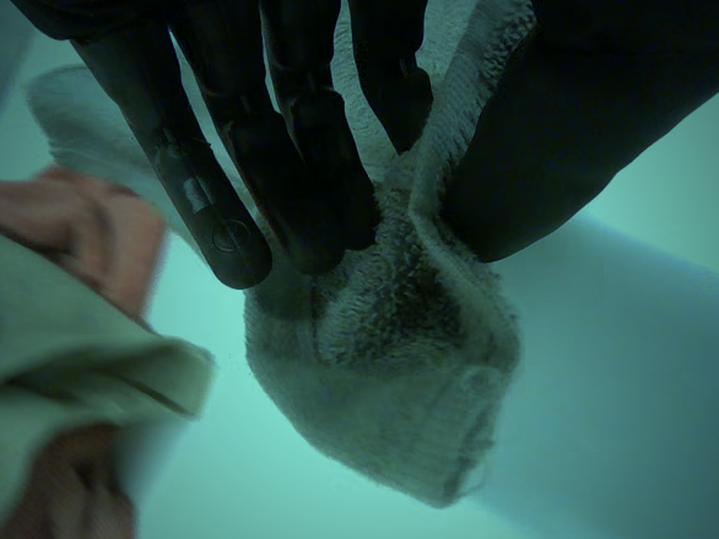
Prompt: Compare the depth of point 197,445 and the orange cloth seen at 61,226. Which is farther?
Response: The orange cloth seen at 61,226.

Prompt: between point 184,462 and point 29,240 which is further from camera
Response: Point 29,240.

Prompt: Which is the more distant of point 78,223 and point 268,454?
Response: Point 78,223.

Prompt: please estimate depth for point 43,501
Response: About 22.8 cm.

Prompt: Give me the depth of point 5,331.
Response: About 21.2 cm.

